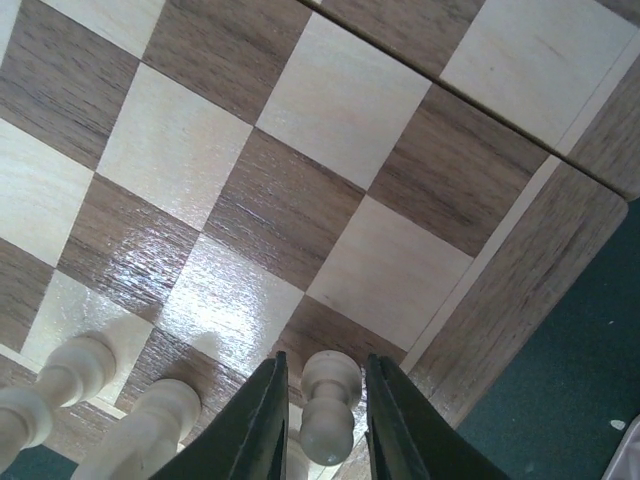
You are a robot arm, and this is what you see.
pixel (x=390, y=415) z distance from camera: 6.7cm
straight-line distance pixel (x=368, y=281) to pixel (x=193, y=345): 5.0cm
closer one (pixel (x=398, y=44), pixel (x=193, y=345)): pixel (x=398, y=44)
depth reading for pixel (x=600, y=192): 8.8cm
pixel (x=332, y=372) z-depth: 9.6cm
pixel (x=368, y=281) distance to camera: 9.8cm
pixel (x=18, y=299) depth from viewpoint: 10.7cm
